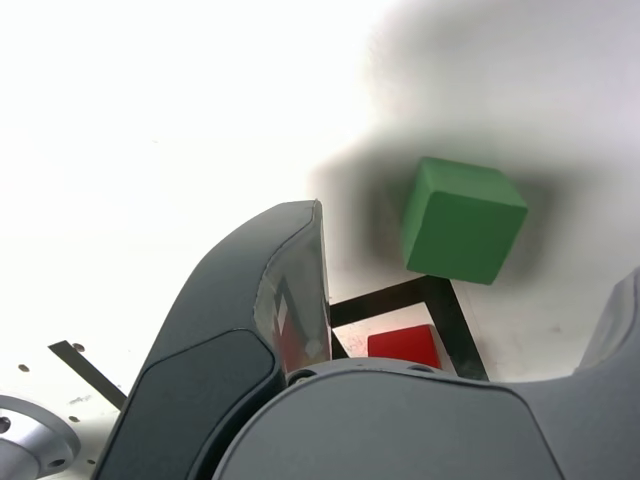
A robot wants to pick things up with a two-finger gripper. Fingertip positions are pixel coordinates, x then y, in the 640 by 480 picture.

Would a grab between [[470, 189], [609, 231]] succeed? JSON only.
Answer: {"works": false, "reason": "finger_hits_object"}

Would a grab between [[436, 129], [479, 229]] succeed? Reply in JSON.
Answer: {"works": false, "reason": "finger_hits_object"}

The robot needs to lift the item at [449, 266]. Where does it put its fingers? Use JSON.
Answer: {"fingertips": [[354, 218], [534, 237]]}

